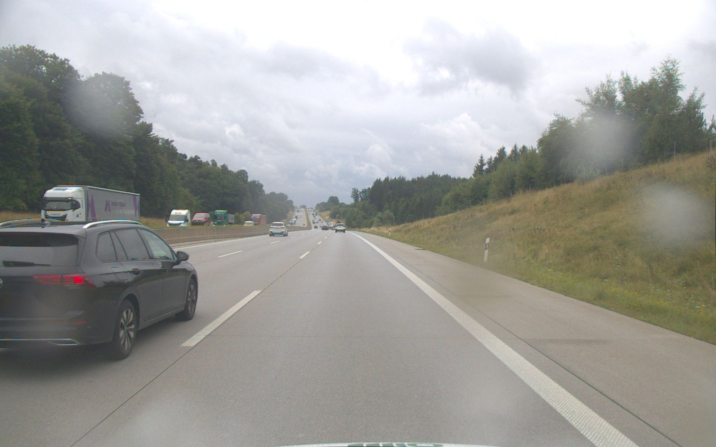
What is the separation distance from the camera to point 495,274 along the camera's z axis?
1871 cm

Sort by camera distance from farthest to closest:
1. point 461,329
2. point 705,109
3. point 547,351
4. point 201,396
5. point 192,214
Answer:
point 192,214, point 705,109, point 461,329, point 547,351, point 201,396

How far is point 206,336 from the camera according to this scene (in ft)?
26.3

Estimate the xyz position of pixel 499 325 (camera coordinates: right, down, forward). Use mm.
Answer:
(2069, 1532, 9200)

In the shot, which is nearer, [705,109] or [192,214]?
[705,109]

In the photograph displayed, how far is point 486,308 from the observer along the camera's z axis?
11085 mm

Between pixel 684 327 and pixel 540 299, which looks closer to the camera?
pixel 684 327

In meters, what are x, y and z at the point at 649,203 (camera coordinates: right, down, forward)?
(13.50, -0.72, 28.50)

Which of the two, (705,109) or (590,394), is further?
(705,109)

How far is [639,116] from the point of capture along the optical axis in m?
56.5

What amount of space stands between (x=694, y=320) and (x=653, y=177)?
25308 millimetres

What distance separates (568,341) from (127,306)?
553 cm

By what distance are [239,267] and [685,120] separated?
42.8m

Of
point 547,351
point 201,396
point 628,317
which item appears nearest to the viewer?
point 201,396

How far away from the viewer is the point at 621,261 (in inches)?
803

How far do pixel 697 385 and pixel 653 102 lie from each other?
5851cm

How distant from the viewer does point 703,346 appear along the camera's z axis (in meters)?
7.81

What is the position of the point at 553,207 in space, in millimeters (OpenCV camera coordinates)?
(13270, -808, 42019)

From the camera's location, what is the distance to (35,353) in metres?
4.66

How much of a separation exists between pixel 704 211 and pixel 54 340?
73.9 ft

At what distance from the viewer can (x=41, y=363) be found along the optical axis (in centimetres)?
478

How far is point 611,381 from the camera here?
598 cm

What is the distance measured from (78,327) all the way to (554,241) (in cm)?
2710
